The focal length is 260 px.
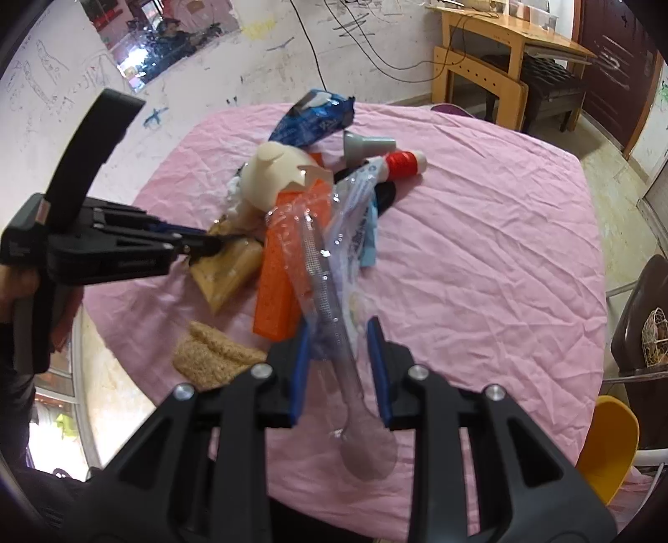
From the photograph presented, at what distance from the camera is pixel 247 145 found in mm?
281

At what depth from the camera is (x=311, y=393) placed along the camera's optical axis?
14.4cm

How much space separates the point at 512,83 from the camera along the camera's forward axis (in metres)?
0.77

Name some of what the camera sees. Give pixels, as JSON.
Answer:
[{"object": "clear plastic sleeve", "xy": [321, 258]}]

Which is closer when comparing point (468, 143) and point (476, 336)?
point (476, 336)

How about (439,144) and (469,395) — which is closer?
(469,395)

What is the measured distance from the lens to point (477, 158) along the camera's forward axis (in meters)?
0.20

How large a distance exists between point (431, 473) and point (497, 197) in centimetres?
20.8

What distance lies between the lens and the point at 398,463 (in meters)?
0.11

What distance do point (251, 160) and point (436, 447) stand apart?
217 millimetres

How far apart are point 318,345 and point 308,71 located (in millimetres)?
1377

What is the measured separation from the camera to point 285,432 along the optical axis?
0.13m

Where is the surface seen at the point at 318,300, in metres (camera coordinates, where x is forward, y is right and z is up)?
(0.102, -0.008, -0.015)

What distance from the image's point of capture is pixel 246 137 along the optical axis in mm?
291

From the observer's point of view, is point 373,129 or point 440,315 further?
point 373,129

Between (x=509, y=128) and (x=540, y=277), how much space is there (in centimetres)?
132.0

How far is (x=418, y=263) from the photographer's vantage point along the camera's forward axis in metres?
0.17

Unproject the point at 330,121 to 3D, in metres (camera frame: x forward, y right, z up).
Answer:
(0.183, -0.006, 0.113)
